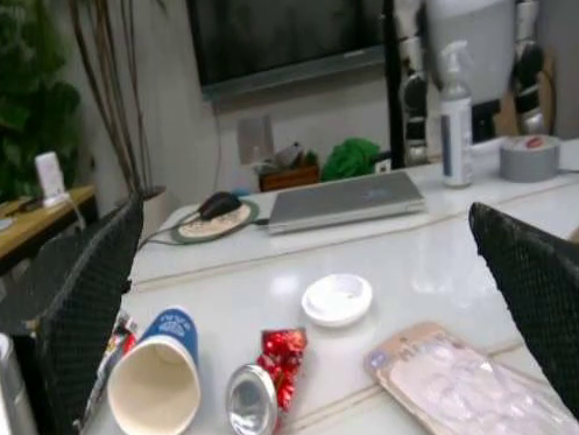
camera proximity the spot at pixel column 14, row 76 vs the spot at pixel column 429, row 76: spot at pixel column 429, row 76
closer to camera (the spot at pixel column 479, row 186 vs the spot at pixel column 338, row 145): spot at pixel column 479, row 186
less depth (the spot at pixel column 430, row 358 vs the spot at pixel column 135, row 135): spot at pixel column 430, row 358
the spot at pixel column 329, row 21 depth estimate (metres): 2.30
